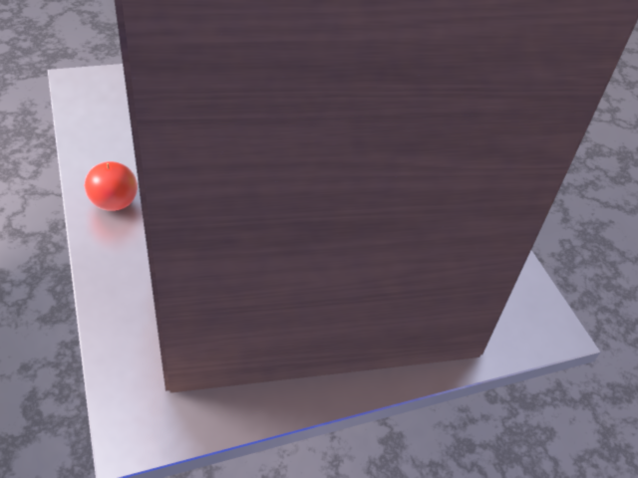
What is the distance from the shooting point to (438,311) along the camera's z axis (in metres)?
0.897

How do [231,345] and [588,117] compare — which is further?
[231,345]

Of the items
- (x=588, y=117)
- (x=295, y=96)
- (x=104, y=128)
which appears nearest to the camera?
(x=295, y=96)

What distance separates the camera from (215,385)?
933 mm

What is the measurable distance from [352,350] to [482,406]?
850 mm

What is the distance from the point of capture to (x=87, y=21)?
2630 millimetres

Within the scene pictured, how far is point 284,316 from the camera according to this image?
0.845m

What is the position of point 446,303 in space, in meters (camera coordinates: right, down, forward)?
(0.162, 0.082, 0.887)

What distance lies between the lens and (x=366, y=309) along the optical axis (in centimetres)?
86.5

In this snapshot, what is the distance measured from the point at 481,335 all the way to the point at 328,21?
54.9cm

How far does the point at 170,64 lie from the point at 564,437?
1.402m

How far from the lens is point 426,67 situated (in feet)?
2.004

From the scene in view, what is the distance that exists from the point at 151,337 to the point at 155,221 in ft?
1.097

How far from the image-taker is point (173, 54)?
0.562 metres

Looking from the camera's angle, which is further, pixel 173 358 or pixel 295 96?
pixel 173 358

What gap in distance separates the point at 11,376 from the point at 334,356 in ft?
3.269

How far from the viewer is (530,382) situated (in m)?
1.717

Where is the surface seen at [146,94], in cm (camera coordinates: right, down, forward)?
(-14.2, -11.9, 58.5)

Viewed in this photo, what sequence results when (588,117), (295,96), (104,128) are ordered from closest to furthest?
(295,96)
(588,117)
(104,128)

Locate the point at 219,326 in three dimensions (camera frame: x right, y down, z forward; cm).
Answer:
(-11.7, 10.3, 83.7)

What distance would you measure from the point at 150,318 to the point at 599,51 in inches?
26.87

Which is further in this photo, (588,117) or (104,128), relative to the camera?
(104,128)

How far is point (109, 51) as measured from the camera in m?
2.514
